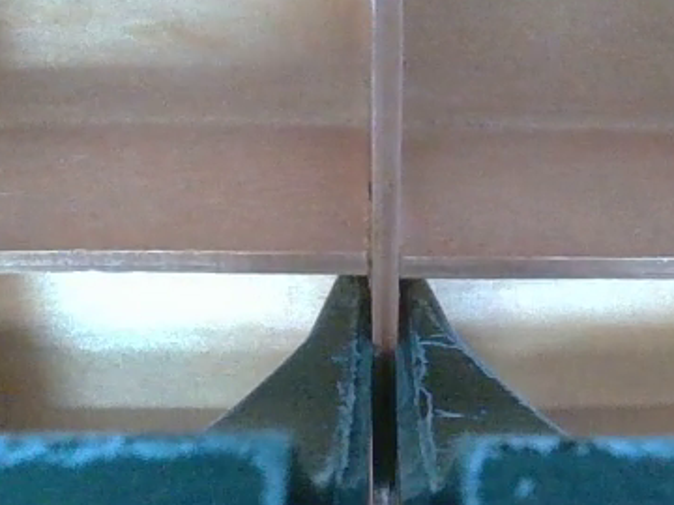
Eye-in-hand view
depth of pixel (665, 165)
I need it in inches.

6.5

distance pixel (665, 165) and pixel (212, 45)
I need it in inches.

4.0

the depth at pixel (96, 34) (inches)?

7.0

